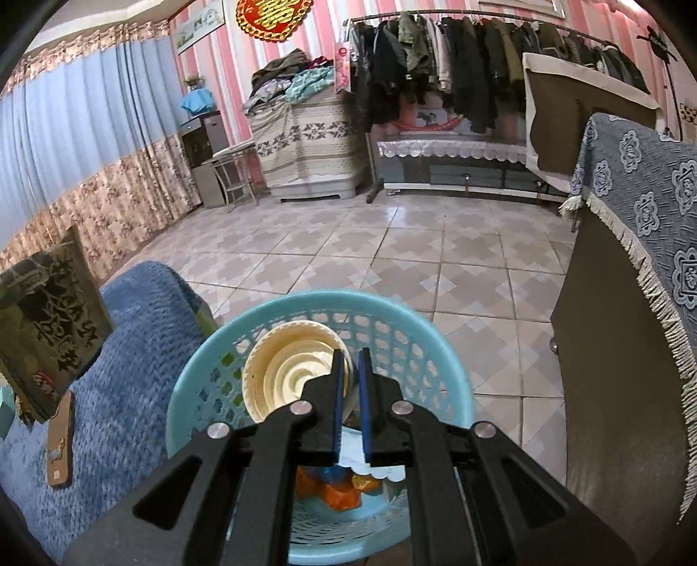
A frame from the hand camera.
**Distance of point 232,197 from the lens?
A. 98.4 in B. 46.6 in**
A

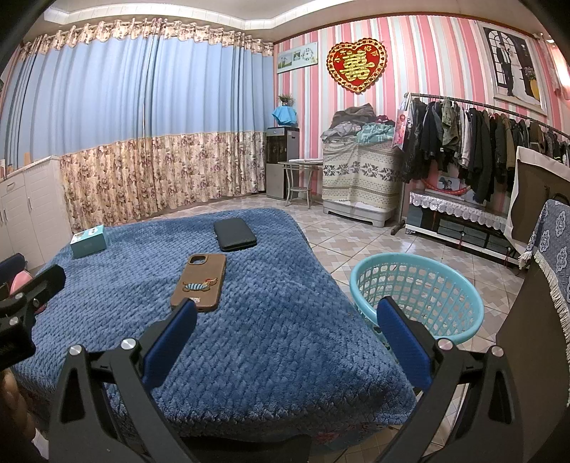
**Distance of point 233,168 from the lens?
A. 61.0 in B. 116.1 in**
B

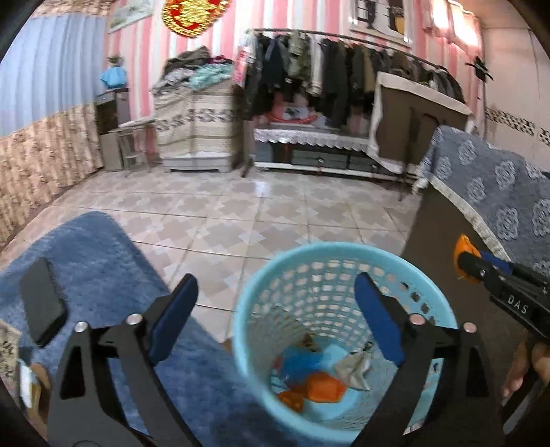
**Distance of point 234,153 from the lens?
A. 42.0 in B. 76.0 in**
B

